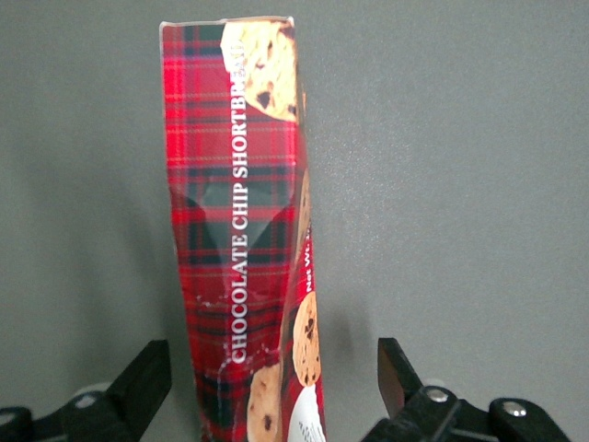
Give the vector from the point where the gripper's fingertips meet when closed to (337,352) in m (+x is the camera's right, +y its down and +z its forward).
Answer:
(0.034, 0.016, 0.030)

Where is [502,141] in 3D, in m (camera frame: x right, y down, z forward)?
(0.112, -0.046, 0.194)

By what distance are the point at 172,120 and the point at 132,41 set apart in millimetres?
115

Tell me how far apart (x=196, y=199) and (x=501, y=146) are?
171mm

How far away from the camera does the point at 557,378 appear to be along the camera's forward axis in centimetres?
19.9

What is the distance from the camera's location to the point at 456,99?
0.19 m

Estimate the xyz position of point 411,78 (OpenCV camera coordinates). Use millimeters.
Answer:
(62, -79, 191)

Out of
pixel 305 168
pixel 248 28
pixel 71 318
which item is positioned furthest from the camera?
pixel 71 318

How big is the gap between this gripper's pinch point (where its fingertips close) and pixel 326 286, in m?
0.04

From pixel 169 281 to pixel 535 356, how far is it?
0.21 meters

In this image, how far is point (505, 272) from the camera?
196 millimetres

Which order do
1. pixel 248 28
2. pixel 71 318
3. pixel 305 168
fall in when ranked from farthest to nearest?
1. pixel 71 318
2. pixel 305 168
3. pixel 248 28

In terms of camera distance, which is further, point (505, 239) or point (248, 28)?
point (505, 239)

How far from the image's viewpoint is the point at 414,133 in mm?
192

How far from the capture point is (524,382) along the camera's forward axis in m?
0.20

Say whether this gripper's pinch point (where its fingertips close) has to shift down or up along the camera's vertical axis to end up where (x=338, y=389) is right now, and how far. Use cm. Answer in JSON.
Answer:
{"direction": "down", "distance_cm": 3.7}

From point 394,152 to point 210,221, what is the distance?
124 millimetres

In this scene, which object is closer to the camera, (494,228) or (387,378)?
(387,378)

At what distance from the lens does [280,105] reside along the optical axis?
0.343ft

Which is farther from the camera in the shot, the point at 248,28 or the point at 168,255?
the point at 168,255

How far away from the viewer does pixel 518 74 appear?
19.3 centimetres

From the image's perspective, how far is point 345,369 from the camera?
0.637ft

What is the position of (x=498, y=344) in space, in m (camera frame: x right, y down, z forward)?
(0.112, 0.066, 0.197)

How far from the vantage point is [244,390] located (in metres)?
0.10

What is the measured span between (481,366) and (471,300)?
37 millimetres

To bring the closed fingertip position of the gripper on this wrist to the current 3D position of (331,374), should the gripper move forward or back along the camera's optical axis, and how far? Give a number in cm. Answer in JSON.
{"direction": "forward", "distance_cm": 3.1}

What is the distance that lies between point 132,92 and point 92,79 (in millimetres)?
21
